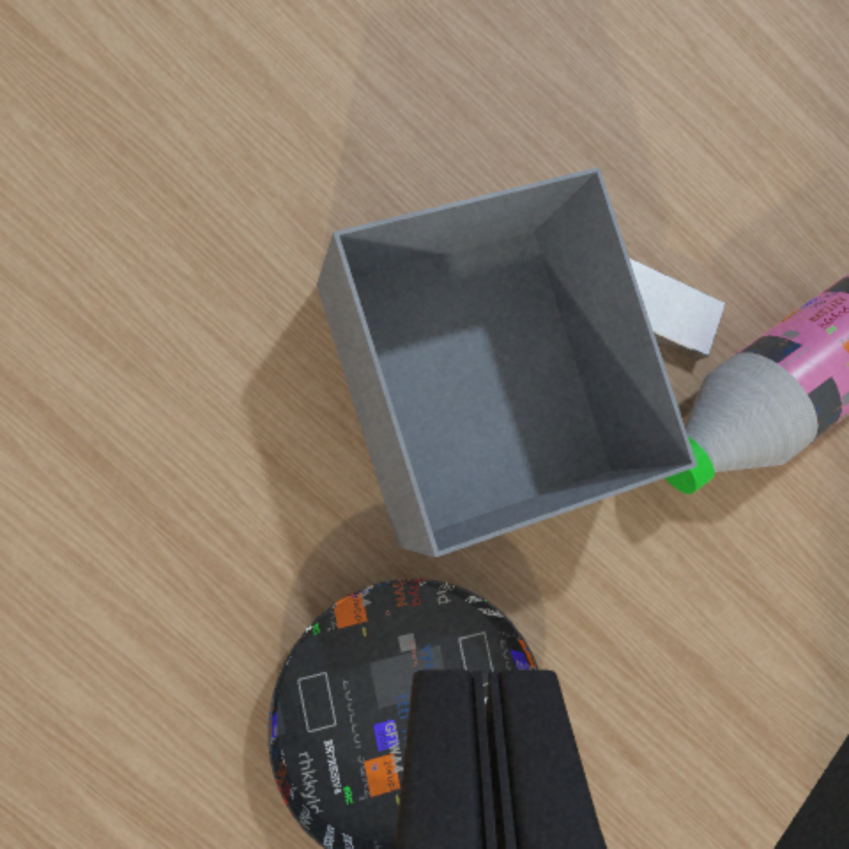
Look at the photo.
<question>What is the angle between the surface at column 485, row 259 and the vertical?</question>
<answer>Approx. 90 degrees</answer>
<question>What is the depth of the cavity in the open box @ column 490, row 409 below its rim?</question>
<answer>Approx. 3.3 inches</answer>
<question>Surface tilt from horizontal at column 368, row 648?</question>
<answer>Approx. 0 degrees</answer>
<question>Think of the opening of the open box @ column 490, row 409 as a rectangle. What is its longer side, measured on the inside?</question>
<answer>Approx. 5.6 inches</answer>
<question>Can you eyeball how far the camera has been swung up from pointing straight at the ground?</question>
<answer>Approx. 14 degrees</answer>
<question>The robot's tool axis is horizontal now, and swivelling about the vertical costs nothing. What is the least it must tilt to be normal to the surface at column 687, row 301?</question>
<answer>Approx. 90 degrees</answer>
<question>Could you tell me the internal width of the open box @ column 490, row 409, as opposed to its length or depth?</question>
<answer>Approx. 4.9 inches</answer>
